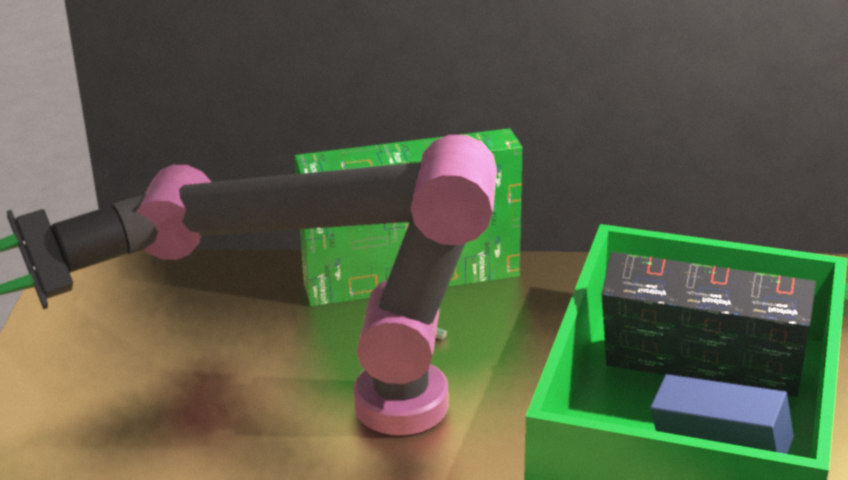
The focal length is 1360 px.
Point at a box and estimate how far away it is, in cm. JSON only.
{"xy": [706, 322], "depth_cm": 151.0}
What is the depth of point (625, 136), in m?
2.110
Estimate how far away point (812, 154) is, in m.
2.112
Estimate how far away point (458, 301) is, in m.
1.785
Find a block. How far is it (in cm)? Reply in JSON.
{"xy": [723, 413], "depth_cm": 137.9}
